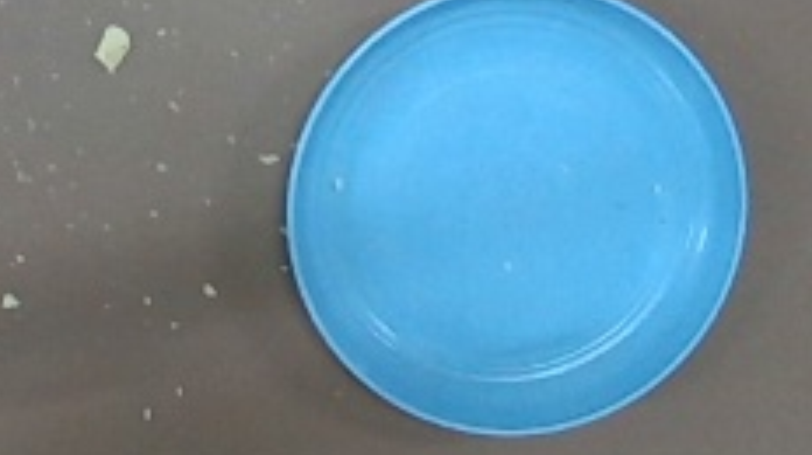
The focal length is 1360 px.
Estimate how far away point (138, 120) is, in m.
0.60
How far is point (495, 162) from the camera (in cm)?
59.5
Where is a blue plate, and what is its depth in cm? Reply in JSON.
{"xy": [516, 197], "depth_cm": 59.8}
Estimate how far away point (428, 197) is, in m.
0.60
